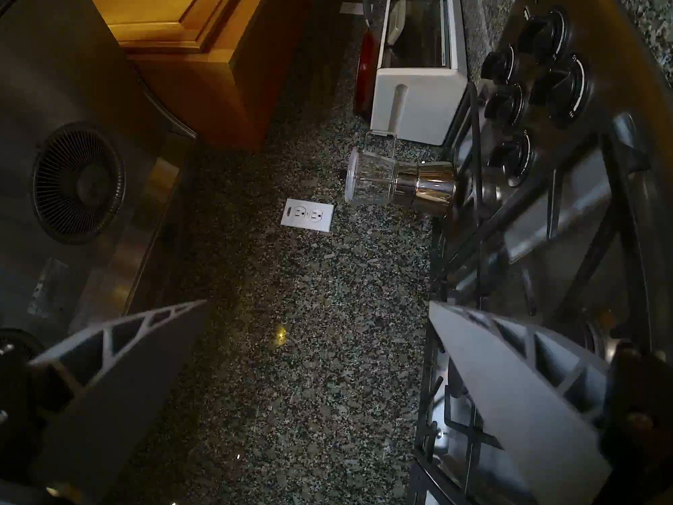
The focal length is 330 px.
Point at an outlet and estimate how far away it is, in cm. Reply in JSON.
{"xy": [301, 214], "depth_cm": 75.8}
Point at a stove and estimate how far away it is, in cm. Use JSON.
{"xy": [580, 226], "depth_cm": 21.1}
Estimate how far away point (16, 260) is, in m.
0.433
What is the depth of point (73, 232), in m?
0.541
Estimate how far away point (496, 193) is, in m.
0.383
